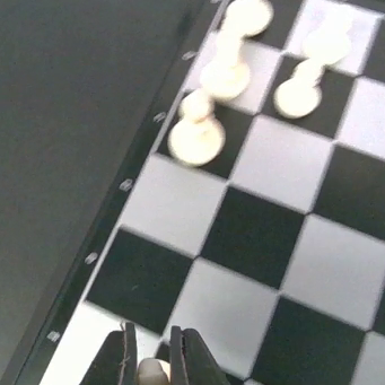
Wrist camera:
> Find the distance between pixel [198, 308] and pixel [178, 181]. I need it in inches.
1.9 inches.
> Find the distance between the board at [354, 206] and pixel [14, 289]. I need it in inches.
5.4 inches.
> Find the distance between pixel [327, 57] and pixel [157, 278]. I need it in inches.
4.4 inches.
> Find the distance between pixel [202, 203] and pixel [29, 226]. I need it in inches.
2.9 inches.
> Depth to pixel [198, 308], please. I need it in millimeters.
157 millimeters.
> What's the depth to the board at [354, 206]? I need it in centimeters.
16.9 centimeters.
